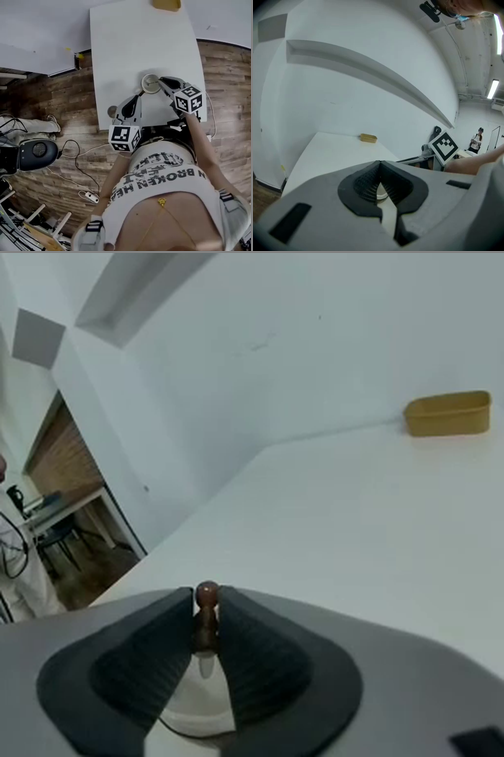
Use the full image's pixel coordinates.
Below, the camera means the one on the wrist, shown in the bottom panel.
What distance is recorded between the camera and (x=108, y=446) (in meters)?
0.945

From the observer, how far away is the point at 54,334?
66.1cm

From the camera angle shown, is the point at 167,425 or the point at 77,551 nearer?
the point at 167,425

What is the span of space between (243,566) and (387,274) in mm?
619

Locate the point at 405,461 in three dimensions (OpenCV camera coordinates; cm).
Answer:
(26.5, -6.7, 40.0)

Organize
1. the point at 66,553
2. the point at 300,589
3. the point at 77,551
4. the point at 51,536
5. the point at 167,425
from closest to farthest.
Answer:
the point at 300,589
the point at 167,425
the point at 51,536
the point at 66,553
the point at 77,551

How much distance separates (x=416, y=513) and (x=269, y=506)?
239mm

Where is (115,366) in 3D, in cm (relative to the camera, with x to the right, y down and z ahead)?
(-55.1, -56.3, 81.0)

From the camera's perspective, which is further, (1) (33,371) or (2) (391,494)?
(1) (33,371)

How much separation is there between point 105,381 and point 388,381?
3.171 ft

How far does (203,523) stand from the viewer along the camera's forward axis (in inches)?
19.10

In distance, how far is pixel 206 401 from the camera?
783 millimetres

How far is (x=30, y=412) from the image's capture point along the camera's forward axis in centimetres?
160.4

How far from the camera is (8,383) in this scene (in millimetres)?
1601

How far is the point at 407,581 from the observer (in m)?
0.234

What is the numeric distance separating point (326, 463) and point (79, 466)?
89.44 inches

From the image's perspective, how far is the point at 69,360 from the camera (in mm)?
752
